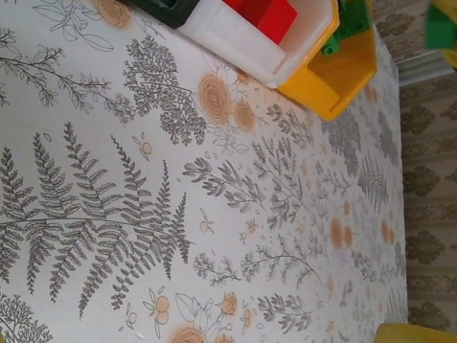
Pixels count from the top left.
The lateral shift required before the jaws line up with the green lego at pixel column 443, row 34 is 0.19m to the right.
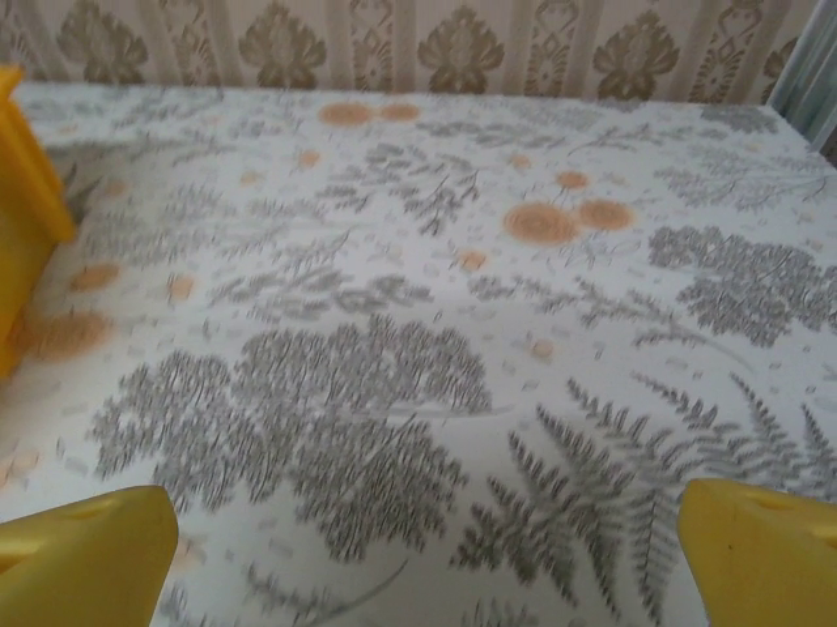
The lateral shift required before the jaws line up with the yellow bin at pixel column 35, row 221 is 0.19m to the left.
